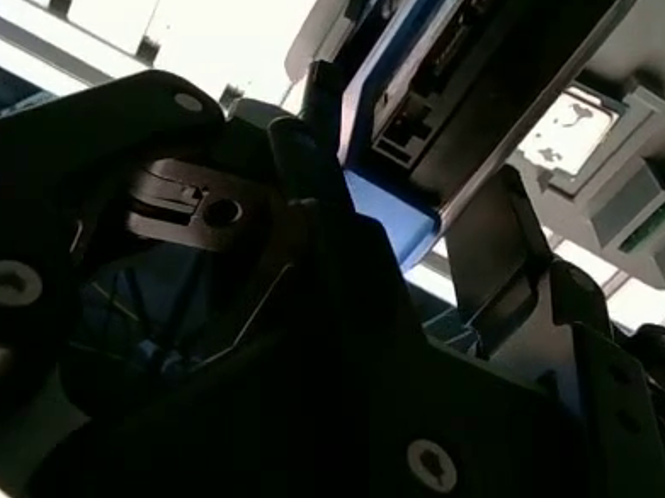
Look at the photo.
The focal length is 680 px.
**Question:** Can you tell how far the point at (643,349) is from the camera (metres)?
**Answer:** 0.115 m.

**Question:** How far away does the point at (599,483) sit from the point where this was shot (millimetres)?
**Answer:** 74 mm from the camera.

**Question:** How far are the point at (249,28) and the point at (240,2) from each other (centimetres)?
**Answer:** Close to 1.1 cm.

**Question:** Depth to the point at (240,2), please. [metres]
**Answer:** Roughly 0.266 m from the viewpoint.

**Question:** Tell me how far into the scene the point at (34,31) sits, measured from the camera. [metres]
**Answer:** Around 0.282 m.

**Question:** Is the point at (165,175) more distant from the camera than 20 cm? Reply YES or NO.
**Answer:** NO

